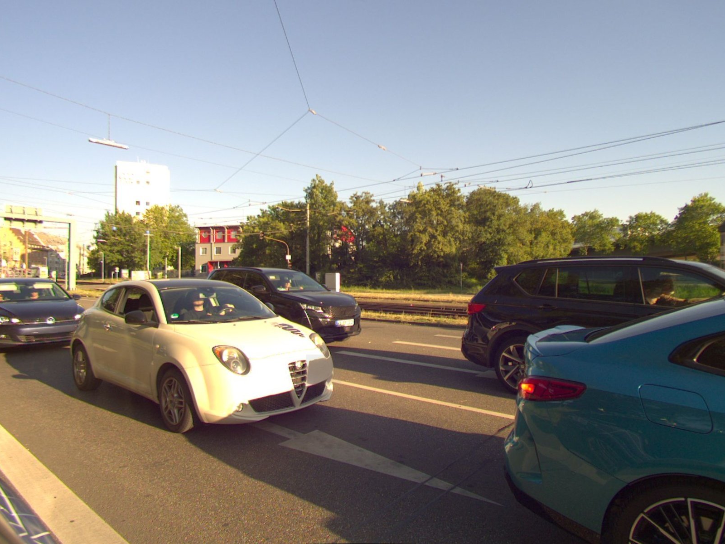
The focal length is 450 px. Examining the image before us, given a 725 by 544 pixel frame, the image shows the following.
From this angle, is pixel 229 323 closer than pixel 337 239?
Yes

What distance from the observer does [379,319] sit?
48.9ft

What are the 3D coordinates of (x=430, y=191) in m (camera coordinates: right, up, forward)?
(7.40, 8.47, 48.96)

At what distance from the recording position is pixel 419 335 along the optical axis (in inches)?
449

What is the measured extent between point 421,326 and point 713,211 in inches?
3100

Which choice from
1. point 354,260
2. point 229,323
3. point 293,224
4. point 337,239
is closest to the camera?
point 229,323

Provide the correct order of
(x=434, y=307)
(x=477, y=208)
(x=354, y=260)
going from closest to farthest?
(x=434, y=307) < (x=477, y=208) < (x=354, y=260)

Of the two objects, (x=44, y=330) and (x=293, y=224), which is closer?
(x=44, y=330)

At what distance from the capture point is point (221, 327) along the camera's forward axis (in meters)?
4.54

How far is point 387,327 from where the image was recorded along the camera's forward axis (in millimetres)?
13157

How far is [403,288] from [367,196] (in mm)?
14052

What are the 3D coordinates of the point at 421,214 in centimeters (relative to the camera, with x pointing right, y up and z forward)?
(625, 587, 4738)

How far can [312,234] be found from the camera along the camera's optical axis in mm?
63740

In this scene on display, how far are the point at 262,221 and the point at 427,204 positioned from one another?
27.4 meters

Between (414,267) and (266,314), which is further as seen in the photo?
(414,267)

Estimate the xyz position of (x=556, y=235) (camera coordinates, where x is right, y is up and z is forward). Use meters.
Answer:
(27.85, 5.15, 64.79)

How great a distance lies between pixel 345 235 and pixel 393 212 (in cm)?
833

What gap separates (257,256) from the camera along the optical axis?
73.6 meters

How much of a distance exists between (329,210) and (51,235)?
3298cm

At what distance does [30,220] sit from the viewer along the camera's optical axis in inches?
1407

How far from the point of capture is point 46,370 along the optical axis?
7238 mm

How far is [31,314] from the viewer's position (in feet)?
28.4

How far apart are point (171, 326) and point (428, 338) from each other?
717 centimetres
